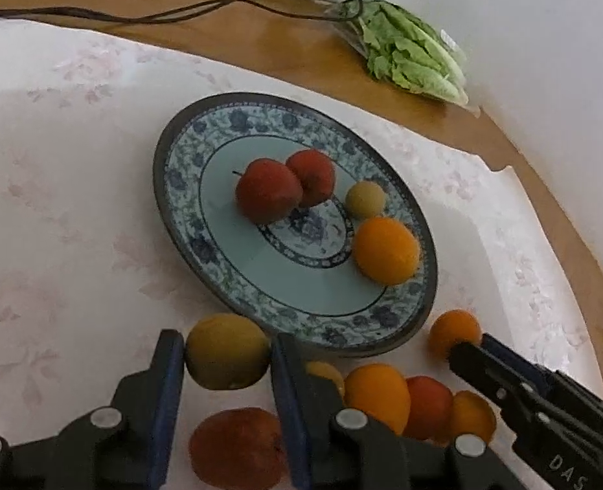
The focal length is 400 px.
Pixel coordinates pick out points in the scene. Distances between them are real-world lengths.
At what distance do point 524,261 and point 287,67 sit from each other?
0.292m

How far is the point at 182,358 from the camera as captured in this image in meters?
0.107

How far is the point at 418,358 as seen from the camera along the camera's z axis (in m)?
0.214

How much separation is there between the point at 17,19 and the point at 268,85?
216 mm

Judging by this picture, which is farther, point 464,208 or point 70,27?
point 464,208

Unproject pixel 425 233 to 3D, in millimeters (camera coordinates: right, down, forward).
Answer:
(81, -7, 251)

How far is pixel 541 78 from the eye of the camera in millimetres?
541

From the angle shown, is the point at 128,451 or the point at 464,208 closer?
the point at 128,451

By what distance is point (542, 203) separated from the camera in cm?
52.3

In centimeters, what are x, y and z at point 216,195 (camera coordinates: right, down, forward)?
(-4.3, -2.5, 19.8)

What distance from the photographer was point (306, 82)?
0.344 m

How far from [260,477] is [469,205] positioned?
0.311 metres

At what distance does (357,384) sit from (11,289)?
144mm

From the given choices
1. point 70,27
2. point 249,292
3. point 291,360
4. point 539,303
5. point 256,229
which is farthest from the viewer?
point 539,303

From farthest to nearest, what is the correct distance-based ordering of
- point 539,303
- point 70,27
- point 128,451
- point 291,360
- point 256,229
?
1. point 539,303
2. point 70,27
3. point 256,229
4. point 291,360
5. point 128,451

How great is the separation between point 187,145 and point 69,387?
5.30 inches

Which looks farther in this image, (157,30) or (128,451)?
(157,30)

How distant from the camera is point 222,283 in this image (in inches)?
6.45

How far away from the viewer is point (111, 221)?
16.5cm

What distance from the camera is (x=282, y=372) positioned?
3.92 inches

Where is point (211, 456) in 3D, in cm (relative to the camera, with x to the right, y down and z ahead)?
(-2.6, 6.8, 11.2)

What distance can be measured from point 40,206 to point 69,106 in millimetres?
76

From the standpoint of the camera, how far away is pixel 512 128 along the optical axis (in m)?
0.610
